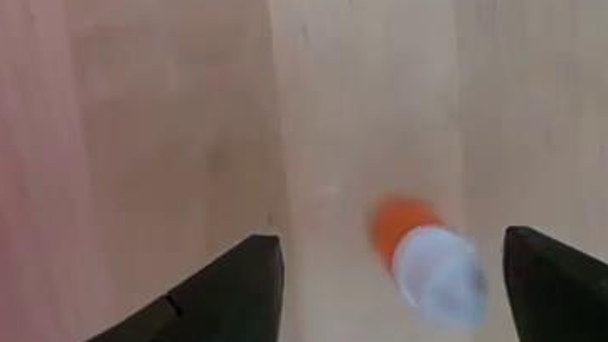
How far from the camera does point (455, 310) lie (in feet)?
0.34

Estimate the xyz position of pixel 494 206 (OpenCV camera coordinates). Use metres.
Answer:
(0.053, 0.010, 0.150)

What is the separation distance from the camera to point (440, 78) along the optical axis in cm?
14.2

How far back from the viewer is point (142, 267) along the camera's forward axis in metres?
0.14

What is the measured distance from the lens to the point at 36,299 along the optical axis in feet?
0.47

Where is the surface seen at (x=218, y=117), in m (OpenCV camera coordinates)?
(-0.021, -0.014, 0.140)

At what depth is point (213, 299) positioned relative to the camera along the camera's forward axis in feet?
0.24

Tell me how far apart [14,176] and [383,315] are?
102 mm

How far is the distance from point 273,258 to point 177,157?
0.06 m

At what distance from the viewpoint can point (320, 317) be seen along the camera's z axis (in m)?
0.15

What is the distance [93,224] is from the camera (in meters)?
0.14

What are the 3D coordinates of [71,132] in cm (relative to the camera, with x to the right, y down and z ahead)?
(-5.7, -1.0, 13.8)

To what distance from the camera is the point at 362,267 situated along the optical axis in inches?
5.89

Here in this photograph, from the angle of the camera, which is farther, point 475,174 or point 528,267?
point 475,174

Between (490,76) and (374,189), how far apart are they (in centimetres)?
4.4

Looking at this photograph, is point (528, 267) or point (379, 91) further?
point (379, 91)

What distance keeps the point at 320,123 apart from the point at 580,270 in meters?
0.08

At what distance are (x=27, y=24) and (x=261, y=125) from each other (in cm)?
6.0

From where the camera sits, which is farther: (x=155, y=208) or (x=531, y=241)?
(x=155, y=208)

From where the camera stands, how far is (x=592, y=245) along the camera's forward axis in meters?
0.15

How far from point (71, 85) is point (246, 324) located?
0.09 m
